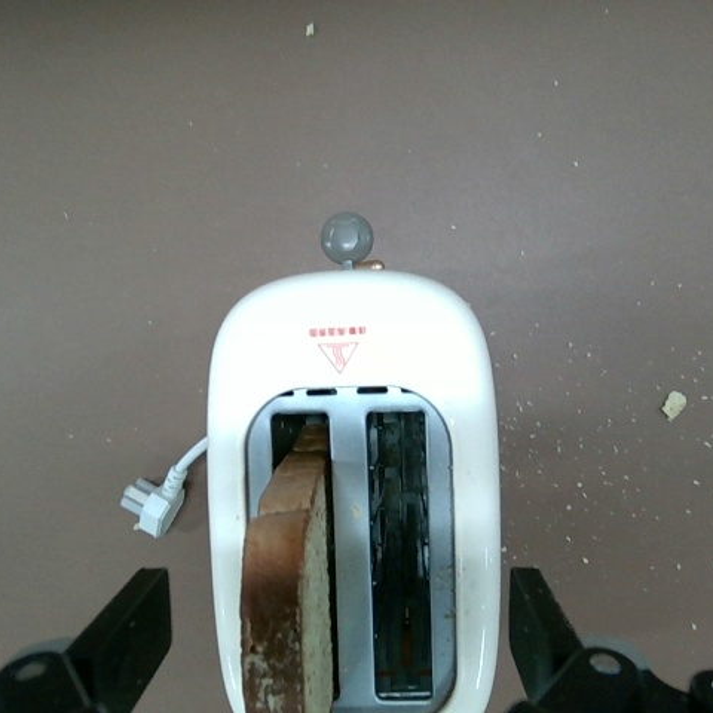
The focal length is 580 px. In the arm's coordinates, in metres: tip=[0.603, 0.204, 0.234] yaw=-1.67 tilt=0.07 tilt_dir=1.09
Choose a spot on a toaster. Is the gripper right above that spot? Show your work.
Toaster: at (351, 446)
Going straight down, the gripper lands at: (368, 493)
Offset right in the picture ≈ -0.007 m
Offset up in the picture ≈ 0.020 m
Picture right, in the arm's axes = (cos(yaw), sin(yaw)) = (cos(-1.67), sin(-1.67)) = (-0.099, -0.995)
Picture up, in the arm's axes = (-sin(yaw), cos(yaw)) = (0.995, -0.099)
Move = offset right * picture right + offset up * picture up = -0.007 * (-0.099, -0.995) + 0.020 * (0.995, -0.099) = (0.021, 0.005) m
Goal = tip + move = (0.603, 0.204) + (0.021, 0.005) = (0.624, 0.209) m
Length of the move = sqrt(0.021^2 + 0.005^2) = 0.022 m
Lined up (within 0.02 m)? 0.022 >= 0.02, so no
